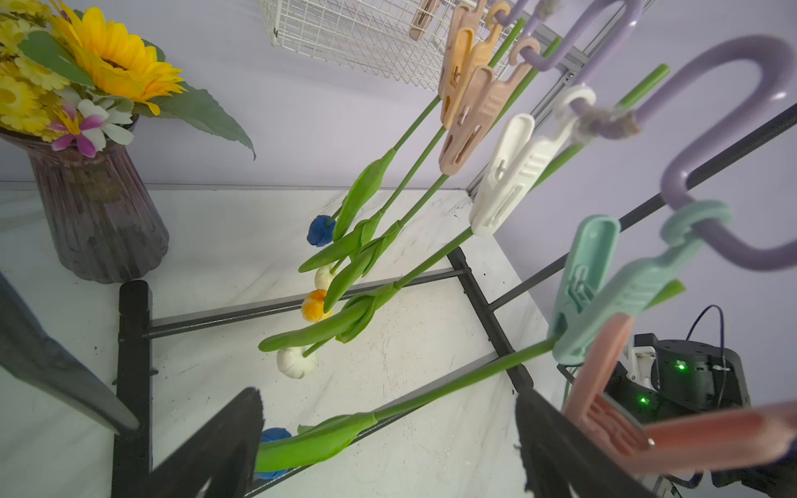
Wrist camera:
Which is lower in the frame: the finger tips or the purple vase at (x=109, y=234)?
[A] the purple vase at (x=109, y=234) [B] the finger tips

B

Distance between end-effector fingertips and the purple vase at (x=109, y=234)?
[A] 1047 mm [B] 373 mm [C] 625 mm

B

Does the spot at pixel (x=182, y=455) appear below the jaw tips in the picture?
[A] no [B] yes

B

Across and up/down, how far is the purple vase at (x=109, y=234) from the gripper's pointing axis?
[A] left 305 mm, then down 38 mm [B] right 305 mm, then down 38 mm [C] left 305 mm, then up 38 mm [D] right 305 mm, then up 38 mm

A

